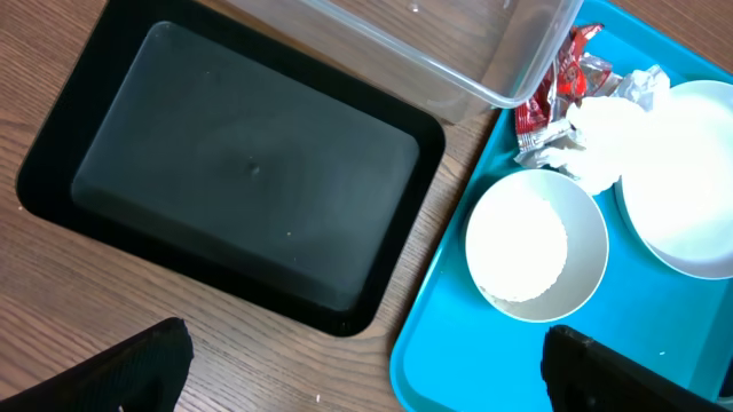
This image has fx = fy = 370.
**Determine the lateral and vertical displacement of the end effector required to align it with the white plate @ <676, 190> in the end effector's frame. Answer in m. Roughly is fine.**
Right 0.30 m and down 0.07 m.

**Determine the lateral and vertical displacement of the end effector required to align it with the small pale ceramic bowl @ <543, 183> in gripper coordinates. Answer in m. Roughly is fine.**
Right 0.15 m and down 0.05 m.

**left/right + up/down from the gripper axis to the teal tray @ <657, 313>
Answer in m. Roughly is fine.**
Right 0.28 m and down 0.17 m.

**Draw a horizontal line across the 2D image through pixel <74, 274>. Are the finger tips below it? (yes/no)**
Yes.

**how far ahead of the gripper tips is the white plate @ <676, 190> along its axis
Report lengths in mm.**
About 261 mm.

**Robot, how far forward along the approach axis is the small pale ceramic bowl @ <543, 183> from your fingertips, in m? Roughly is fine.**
About 0.22 m.

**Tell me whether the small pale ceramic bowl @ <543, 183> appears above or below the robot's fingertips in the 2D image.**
Above.

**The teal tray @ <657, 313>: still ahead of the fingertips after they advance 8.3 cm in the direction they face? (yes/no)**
Yes.

